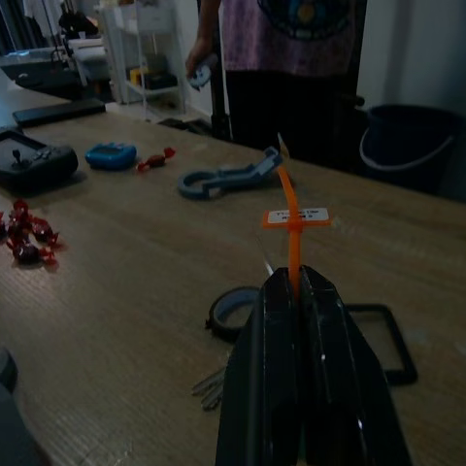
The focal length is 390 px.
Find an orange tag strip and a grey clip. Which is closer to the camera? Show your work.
Orange tag strip: at (294, 242), depth ≈ 12.5 cm
Grey clip: at (228, 179), depth ≈ 51.3 cm
Compare the depths: 12.5 < 51.3
Closer to the camera: orange tag strip
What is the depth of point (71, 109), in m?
0.843
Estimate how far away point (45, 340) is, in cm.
30.9
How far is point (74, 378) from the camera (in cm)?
27.8
